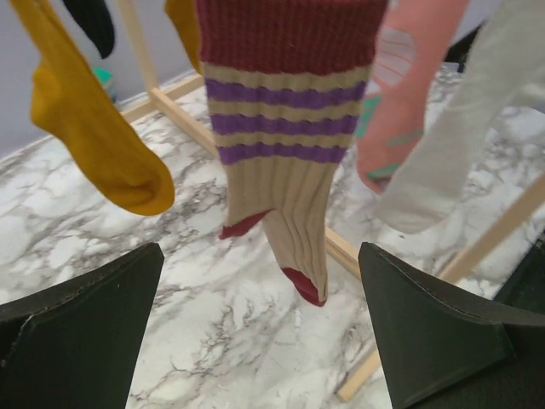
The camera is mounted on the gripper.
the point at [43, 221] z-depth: 51.4 centimeters
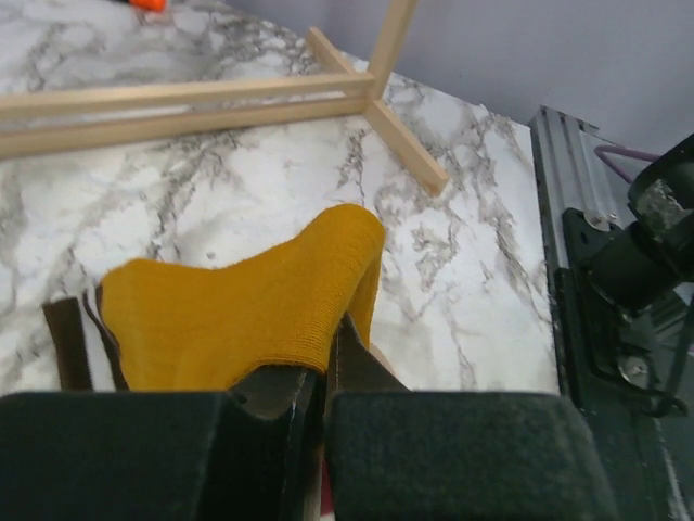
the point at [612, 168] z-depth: 55.6 centimeters
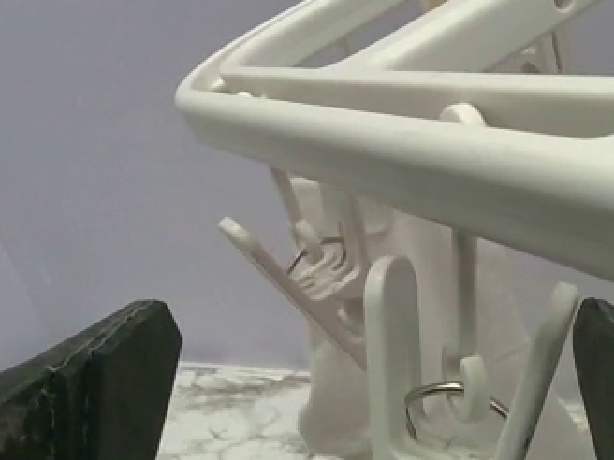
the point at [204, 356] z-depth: 84.3 centimeters
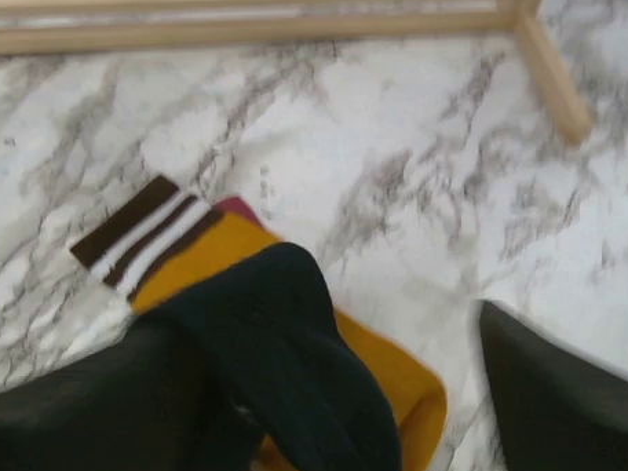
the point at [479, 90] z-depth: 40.9 centimeters
